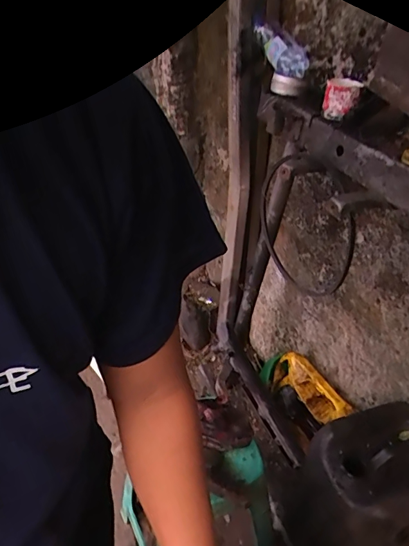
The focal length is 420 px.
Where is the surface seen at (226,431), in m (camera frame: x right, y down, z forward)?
(0.048, 0.343, 0.903)

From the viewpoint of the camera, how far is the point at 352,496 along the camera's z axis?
770 millimetres

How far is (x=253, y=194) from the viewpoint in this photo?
126.0 cm

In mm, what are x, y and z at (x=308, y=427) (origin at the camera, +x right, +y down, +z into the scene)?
(296, 441, 1190)

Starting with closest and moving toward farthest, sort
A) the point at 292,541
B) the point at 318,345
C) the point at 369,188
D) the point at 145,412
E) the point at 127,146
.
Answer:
1. the point at 127,146
2. the point at 145,412
3. the point at 369,188
4. the point at 292,541
5. the point at 318,345

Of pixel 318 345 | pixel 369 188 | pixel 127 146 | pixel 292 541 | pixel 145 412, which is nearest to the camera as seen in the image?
pixel 127 146

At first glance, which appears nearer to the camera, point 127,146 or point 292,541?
point 127,146

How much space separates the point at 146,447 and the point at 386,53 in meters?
0.766

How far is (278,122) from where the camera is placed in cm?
87.5

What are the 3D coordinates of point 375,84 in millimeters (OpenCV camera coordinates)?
(317, -348, 771)

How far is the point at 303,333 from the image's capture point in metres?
1.252

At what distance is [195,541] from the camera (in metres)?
0.394

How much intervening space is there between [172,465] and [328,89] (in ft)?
2.419

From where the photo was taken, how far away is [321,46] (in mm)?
917

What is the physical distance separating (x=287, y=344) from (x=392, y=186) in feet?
2.514

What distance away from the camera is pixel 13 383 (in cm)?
24.4

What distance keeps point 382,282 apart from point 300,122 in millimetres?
387

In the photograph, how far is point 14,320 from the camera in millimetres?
222

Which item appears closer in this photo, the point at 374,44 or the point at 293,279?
the point at 374,44

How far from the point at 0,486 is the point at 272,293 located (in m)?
1.132

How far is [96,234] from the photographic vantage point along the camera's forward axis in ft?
0.814

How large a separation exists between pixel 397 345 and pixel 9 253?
2.997ft

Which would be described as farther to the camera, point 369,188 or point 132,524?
point 132,524
